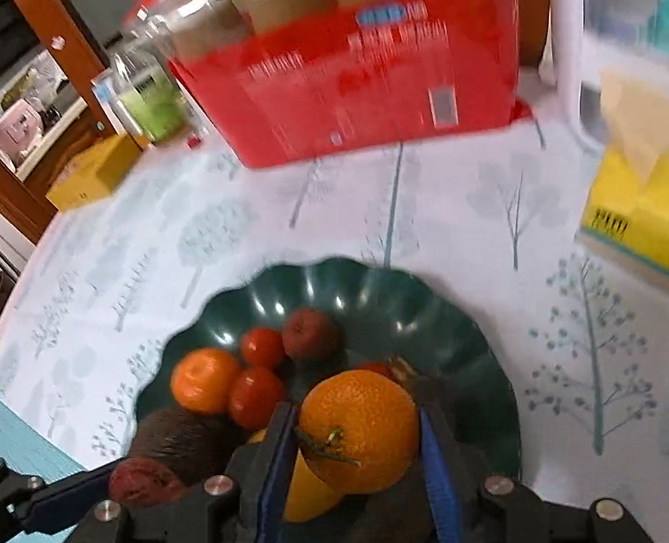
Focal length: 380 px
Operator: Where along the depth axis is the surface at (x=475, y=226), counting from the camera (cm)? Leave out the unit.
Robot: 26.0
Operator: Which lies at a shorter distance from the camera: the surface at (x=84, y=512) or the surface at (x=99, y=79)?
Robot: surface at (x=84, y=512)
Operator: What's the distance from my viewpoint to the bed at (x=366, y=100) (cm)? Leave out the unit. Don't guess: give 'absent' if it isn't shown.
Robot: absent
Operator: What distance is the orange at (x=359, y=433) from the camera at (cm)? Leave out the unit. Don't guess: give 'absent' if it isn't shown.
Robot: 10.3
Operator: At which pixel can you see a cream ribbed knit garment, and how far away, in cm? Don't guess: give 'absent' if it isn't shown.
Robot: absent
